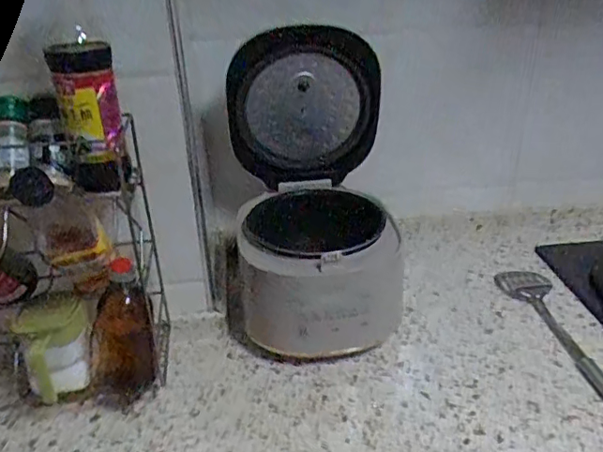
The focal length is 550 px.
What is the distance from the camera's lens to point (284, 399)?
72.6 cm

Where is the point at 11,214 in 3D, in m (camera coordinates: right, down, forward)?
(-0.310, -0.013, 0.607)

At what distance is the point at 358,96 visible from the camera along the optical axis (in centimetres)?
86.7

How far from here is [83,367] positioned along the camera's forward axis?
2.249ft

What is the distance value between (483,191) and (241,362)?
0.773 m

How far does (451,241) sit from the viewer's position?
41.06 inches

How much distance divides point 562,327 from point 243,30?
2.135 feet

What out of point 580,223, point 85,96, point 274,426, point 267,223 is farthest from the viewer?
point 580,223

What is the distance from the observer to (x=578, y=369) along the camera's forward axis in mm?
753

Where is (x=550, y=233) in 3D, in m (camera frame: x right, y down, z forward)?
(0.492, 0.014, 1.076)

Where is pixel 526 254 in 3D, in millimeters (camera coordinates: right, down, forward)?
(422, 54, 1020)

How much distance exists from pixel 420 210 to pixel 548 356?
2.119 ft

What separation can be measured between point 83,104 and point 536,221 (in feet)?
2.814

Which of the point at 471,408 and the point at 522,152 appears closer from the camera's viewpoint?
the point at 471,408

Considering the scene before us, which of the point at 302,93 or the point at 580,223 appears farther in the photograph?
the point at 580,223

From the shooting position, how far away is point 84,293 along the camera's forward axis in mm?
676

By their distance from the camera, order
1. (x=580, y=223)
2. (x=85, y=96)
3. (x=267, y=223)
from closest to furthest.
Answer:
(x=85, y=96), (x=267, y=223), (x=580, y=223)

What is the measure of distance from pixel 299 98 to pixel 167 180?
0.876 feet

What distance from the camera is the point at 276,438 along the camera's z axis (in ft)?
2.210

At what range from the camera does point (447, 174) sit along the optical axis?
1213 mm

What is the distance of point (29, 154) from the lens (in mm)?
623

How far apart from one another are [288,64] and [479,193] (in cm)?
67.4

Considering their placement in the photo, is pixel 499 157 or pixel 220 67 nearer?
pixel 220 67
